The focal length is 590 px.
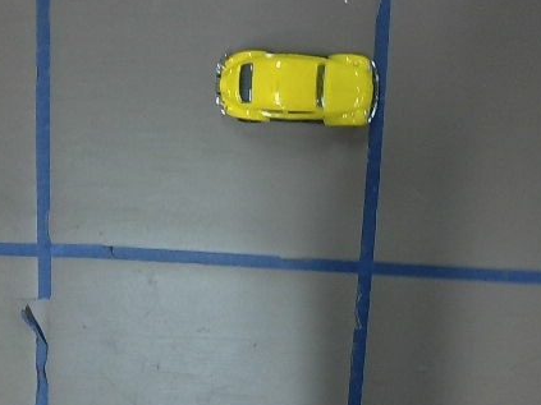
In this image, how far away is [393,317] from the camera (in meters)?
0.44

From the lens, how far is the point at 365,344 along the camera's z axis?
1.440 ft

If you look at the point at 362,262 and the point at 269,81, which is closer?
the point at 269,81

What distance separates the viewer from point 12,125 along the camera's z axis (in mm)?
433

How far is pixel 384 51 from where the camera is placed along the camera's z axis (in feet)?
1.38

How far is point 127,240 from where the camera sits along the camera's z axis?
17.24 inches

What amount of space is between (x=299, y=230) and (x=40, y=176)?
7.65 inches

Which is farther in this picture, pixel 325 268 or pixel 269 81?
pixel 325 268

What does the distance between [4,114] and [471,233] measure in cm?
35.0

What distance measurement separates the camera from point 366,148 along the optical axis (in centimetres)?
42.8

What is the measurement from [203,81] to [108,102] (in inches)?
2.80

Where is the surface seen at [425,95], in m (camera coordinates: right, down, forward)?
(0.110, -0.077, 0.423)

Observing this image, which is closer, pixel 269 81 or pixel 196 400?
pixel 269 81

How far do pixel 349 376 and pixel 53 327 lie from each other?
22.7cm

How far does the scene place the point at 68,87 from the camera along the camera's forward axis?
0.43m

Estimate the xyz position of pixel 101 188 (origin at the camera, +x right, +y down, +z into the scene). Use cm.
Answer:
(-12.4, -1.0, 43.5)

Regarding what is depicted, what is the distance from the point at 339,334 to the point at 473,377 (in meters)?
0.11

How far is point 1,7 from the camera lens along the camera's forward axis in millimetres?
425

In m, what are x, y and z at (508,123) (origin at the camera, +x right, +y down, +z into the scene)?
(0.170, -0.057, 0.423)

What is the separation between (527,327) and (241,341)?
0.700ft

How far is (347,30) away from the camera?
1.383 feet
